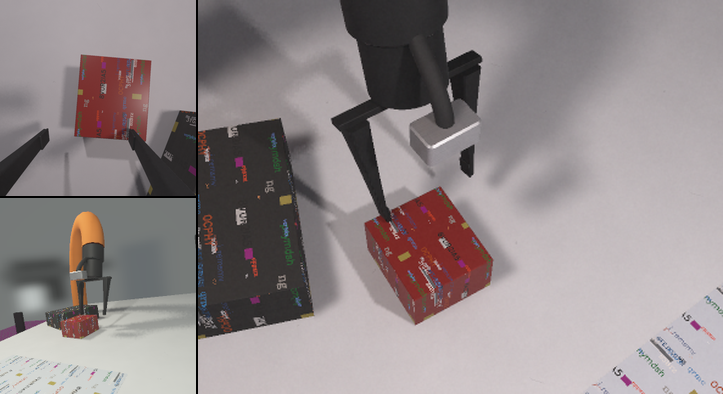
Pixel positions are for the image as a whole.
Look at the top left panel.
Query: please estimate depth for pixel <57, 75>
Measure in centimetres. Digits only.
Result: 16.2
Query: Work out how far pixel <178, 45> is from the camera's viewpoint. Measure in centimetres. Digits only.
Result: 16.7
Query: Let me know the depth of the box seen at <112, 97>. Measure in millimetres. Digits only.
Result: 115
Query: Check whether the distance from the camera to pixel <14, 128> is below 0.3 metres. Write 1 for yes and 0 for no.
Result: 1
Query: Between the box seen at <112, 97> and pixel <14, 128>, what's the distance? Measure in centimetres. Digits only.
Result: 14.9
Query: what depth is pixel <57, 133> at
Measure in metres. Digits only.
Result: 0.159
